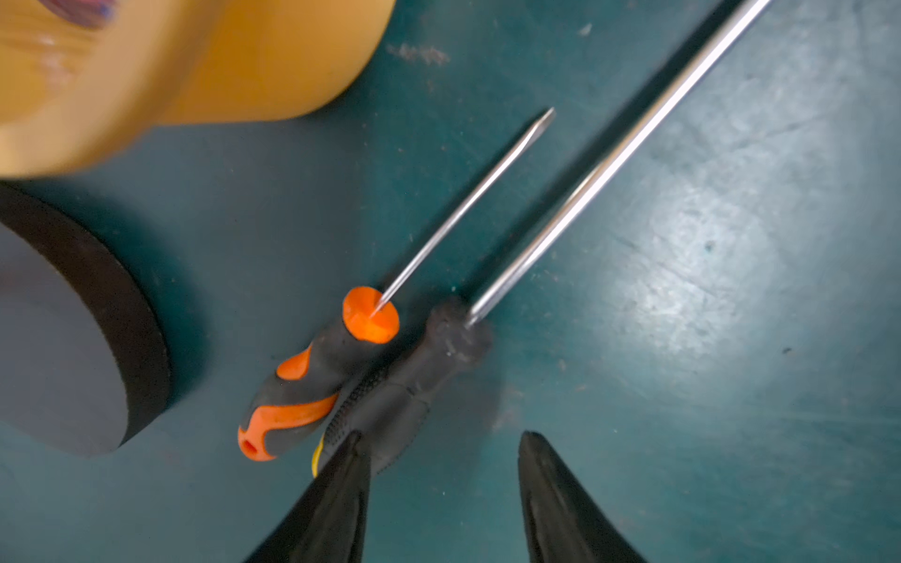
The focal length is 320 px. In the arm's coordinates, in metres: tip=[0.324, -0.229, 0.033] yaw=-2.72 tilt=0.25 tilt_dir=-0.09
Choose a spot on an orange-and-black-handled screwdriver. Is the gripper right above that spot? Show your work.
Orange-and-black-handled screwdriver: pixel (312, 384)
Where the gripper would land: (461, 396)
Offset right in the image: about -0.047 m
Offset up in the image: about 0.012 m
Image right, in the arm's axes = (cos(yaw), sin(yaw)) = (cos(-2.72), sin(-2.72)) = (-0.912, -0.409)
Image up, in the arm's axes = (-sin(yaw), cos(yaw)) = (0.409, -0.912)
Move = offset right * image right + offset up * image up = -0.047 * (-0.912, -0.409) + 0.012 * (0.409, -0.912) = (0.048, 0.008) m
New position = tip + move = (0.324, -0.229) + (0.048, 0.008) = (0.372, -0.221) m
Distance to move = sqrt(0.048^2 + 0.008^2) = 0.049 m
Lined up (within 0.02 m)? 0.049 >= 0.02, so no
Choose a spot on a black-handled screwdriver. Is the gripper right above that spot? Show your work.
Black-handled screwdriver: pixel (414, 380)
Where the gripper would land: (461, 396)
Offset right in the image: about -0.012 m
Offset up in the image: about 0.018 m
Image right, in the arm's axes = (cos(yaw), sin(yaw)) = (cos(-2.72), sin(-2.72)) = (-0.912, -0.409)
Image up, in the arm's axes = (-sin(yaw), cos(yaw)) = (0.409, -0.912)
Move = offset right * image right + offset up * image up = -0.012 * (-0.912, -0.409) + 0.018 * (0.409, -0.912) = (0.018, -0.012) m
New position = tip + move = (0.324, -0.229) + (0.018, -0.012) = (0.342, -0.241) m
Distance to move = sqrt(0.018^2 + (-0.012)^2) = 0.022 m
Lined up (within 0.02 m)? 0.022 >= 0.02, so no
